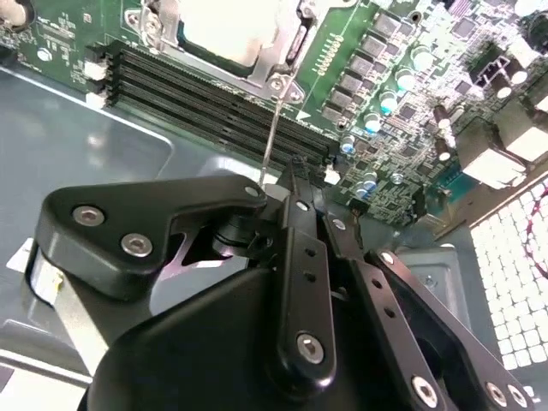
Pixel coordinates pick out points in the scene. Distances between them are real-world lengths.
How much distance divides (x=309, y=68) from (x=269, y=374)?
0.156 meters

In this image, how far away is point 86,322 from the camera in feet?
0.213

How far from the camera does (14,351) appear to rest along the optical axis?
13.0cm

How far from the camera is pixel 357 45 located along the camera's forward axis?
0.164 m

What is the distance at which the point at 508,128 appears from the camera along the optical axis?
16.2cm

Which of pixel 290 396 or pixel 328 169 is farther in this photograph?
pixel 328 169

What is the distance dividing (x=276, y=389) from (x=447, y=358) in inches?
2.18

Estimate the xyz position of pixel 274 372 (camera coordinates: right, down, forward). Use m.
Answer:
(0.000, 0.030, 0.060)

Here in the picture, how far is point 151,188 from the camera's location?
8.9 centimetres

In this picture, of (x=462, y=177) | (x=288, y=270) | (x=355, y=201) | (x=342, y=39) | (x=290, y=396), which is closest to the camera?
(x=290, y=396)

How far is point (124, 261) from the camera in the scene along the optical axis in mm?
66

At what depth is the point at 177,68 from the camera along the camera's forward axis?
0.190 m

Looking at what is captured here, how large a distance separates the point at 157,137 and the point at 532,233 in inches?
8.34

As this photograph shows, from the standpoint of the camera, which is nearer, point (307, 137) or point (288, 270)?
point (288, 270)

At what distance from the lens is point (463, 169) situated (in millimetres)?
169

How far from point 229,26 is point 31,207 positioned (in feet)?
0.430

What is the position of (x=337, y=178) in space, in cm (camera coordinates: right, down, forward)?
(3.9, -1.5, 20.5)

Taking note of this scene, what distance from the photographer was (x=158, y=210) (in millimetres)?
83

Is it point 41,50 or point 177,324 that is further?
point 41,50

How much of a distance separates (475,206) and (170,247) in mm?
170

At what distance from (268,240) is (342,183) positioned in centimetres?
13.0

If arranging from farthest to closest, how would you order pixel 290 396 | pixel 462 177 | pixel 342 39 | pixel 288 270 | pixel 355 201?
pixel 355 201 → pixel 462 177 → pixel 342 39 → pixel 288 270 → pixel 290 396

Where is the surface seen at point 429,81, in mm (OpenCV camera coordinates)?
(79, -61, 170)
